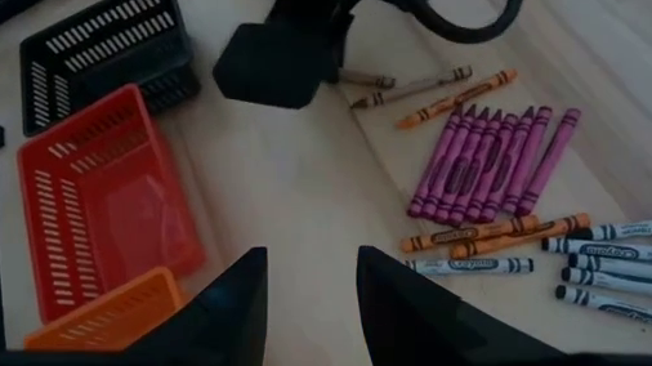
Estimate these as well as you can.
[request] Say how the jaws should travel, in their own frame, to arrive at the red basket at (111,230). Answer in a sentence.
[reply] It's 0.145 metres to the left, 0.098 metres down and 0.218 metres forward.
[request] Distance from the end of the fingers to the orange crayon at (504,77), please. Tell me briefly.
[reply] approx 0.270 metres
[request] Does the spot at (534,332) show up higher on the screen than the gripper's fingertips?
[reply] No.
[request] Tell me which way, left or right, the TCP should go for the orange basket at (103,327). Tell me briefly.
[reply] Left for the orange basket at (103,327).
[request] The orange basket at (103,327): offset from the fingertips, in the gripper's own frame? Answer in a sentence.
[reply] It's 0.127 metres to the left, 0.135 metres down and 0.140 metres forward.
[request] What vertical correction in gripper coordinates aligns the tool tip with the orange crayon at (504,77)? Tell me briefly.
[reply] It's 0.025 metres up in the gripper's frame.
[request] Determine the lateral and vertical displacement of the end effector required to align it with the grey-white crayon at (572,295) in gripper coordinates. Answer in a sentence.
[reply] Move the gripper 0.164 metres to the right and 0.087 metres down.
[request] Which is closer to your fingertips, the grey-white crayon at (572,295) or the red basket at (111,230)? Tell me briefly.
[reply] The grey-white crayon — that one's closer.
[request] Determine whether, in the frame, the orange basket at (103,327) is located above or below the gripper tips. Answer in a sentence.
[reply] The orange basket at (103,327) appears below the gripper tips in the frame.
